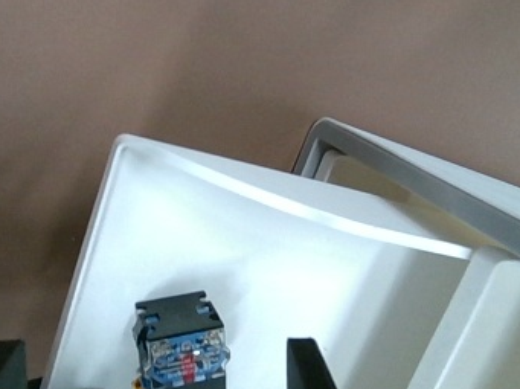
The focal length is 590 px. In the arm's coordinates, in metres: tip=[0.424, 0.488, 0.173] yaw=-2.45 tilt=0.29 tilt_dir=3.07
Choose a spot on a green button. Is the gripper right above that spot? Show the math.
Green button: at (182, 363)
Where the gripper would land: (123, 237)
Error right in the image ~ 0.018 m
Error up in the image ~ -0.047 m
Image right, in the arm's axes = (cos(yaw), sin(yaw)) = (cos(-2.45), sin(-2.45)) = (-0.770, -0.638)
Image up, in the arm's axes = (-sin(yaw), cos(yaw)) = (0.638, -0.770)
Move = error right * image right + error up * image up = 0.018 * (-0.770, -0.638) + (-0.047) * (0.638, -0.770) = (-0.044, 0.025) m
Target = tip + move = (0.424, 0.488) + (-0.044, 0.025) = (0.380, 0.513) m
Length of the move = sqrt((-0.044)**2 + 0.025**2) = 0.051 m
Lined up (within 0.02 m)? 0.051 >= 0.02, so no
